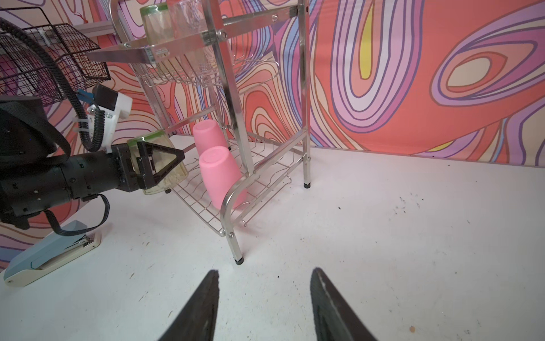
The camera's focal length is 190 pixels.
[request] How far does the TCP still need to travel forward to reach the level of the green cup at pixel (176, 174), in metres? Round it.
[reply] About 0.25 metres along the axis.
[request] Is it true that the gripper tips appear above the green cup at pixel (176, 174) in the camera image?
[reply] No.
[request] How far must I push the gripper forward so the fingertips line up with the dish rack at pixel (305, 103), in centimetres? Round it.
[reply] Approx. 30 centimetres.
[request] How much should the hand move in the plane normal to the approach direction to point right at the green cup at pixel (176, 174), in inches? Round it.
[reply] In the tool frame, pointing the fingers straight at the green cup at pixel (176, 174) calls for a shift of 6 inches left and 3 inches down.
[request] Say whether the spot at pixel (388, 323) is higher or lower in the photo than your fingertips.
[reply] The spot at pixel (388, 323) is lower in the photo.
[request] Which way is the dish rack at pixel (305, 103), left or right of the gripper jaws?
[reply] That's right.
